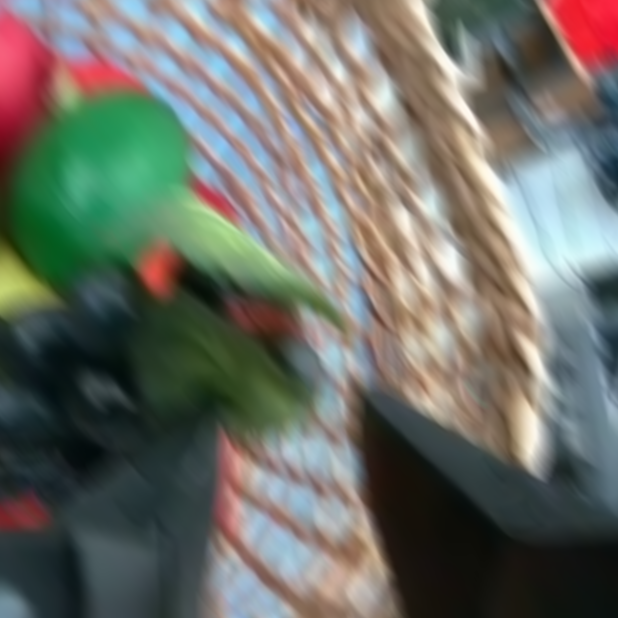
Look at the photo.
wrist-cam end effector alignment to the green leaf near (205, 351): left 0.016 m and up 0.010 m
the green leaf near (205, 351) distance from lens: 0.108 m
